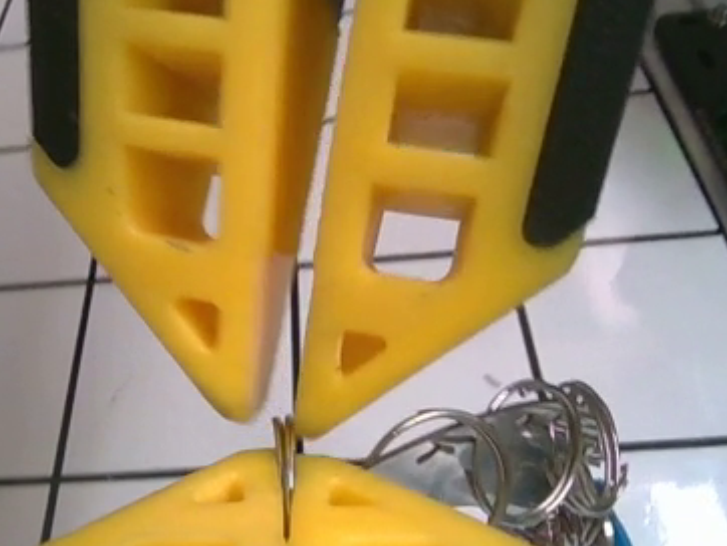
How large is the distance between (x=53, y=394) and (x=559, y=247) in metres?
0.311

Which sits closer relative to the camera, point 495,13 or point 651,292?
point 495,13

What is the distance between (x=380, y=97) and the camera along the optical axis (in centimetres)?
7.5

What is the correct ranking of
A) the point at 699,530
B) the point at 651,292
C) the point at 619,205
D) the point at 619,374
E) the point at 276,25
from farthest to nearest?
the point at 619,205 → the point at 651,292 → the point at 619,374 → the point at 699,530 → the point at 276,25

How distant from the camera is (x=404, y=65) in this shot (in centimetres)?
7.4

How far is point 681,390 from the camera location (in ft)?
1.108

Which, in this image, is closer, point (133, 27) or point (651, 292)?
point (133, 27)

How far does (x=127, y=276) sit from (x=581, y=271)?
0.314 m

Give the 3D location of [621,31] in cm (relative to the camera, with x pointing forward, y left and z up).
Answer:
(7.1, -2.3, 2.1)

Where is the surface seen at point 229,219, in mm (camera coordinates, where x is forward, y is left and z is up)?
(82, 14, 6)

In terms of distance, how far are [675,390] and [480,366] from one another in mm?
77

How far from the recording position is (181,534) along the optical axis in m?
0.073

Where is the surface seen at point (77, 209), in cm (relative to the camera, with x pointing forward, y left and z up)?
(8.4, 3.1, 0.7)

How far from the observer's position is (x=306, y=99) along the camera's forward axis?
93mm

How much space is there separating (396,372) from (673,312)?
303 millimetres

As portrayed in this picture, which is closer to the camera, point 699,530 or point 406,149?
point 406,149

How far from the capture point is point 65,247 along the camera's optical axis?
0.392 metres

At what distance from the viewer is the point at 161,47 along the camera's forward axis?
77 mm

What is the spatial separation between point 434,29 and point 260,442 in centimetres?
26.6

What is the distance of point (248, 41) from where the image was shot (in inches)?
2.96

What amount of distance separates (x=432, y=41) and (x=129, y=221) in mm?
37

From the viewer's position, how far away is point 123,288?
0.087 m

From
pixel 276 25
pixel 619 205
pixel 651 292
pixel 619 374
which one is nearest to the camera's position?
pixel 276 25
